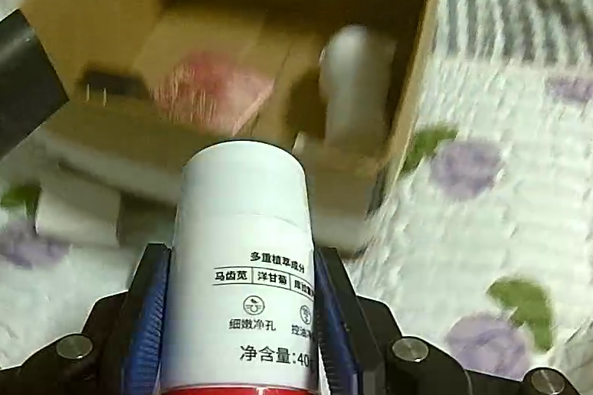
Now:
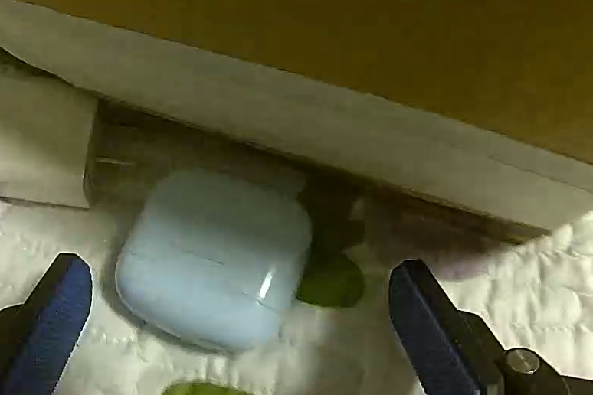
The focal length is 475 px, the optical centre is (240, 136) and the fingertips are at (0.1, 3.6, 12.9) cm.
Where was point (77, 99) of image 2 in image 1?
[109, 190]
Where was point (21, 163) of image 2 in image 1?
[82, 226]
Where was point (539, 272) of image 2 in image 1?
[360, 275]
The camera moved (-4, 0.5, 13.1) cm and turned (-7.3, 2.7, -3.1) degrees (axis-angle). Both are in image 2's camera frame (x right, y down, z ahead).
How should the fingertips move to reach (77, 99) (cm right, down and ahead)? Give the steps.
Match in image 1: (109, 190)
Lens distortion: too large to triangulate
Depth by eye ≈ 14.4 cm
Right of the camera ≈ -5.2 cm
Down from the camera ≈ -1.2 cm
Offset = (right, down, depth) − fingertips = (-5.2, -1.2, 14.4) − (0.1, 3.6, 12.9) = (-5.3, -4.8, 1.5) cm
If I closed now, would that point be between the fingertips? no
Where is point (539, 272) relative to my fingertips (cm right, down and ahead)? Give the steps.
Match in image 1: (360, 275)
Lens distortion: too large to triangulate
Depth by eye ≈ 11.4 cm
Right of the camera ≈ 8.7 cm
Down from the camera ≈ 4.0 cm
Offset = (right, down, depth) − fingertips = (8.7, 4.0, 11.4) − (0.1, 3.6, 12.9) = (8.6, 0.4, -1.5) cm
If I closed now, would that point be between the fingertips? no
